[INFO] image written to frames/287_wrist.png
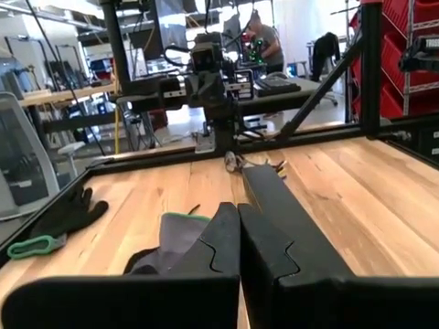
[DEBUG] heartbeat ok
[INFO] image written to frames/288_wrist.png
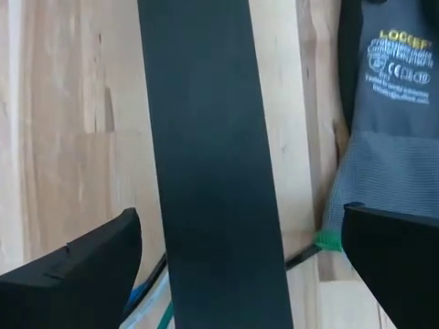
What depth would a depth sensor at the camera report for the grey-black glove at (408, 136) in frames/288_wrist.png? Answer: 0.171 m.
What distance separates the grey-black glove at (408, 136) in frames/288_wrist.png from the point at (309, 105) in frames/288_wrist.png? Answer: 0.058 m.
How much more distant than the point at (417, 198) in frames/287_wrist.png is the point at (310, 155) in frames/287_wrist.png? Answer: 0.214 m.
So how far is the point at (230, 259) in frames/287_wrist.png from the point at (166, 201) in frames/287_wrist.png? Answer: 0.483 m.
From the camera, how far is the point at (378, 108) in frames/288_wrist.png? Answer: 0.173 m.
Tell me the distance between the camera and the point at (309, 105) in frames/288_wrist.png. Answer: 0.184 m.
